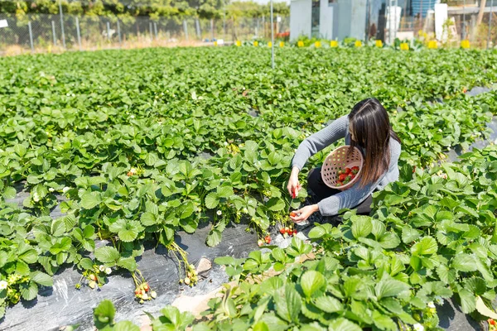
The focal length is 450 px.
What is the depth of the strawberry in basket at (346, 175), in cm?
298.2
